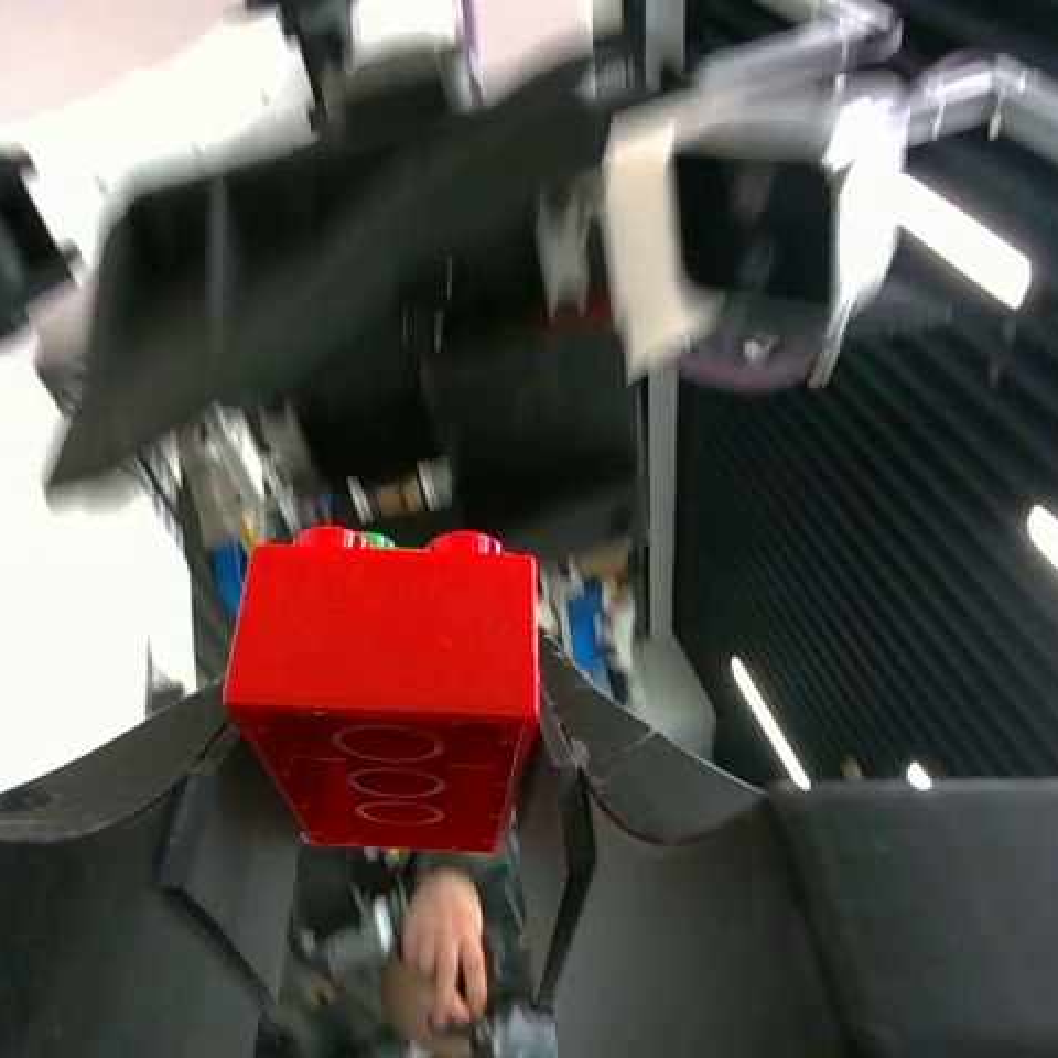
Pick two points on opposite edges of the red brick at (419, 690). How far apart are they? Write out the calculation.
True size ≈ 3.2 cm
Opposite edges: (226, 682), (538, 696)
Size in the image = √((538 - 226)² + (696 - 682)²) = 312 px
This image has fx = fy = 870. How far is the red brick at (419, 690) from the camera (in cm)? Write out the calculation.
Distance = focal length × true size / size in the image = 870 × 3.2 / 312 = 8.9 cm
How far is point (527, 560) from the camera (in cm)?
9.6
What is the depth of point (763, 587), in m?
4.573
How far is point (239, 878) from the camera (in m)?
0.089
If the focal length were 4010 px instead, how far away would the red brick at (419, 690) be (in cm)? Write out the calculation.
Distance = focal length × true size / size in the image = 4010 × 3.2 / 312 = 41.1 cm
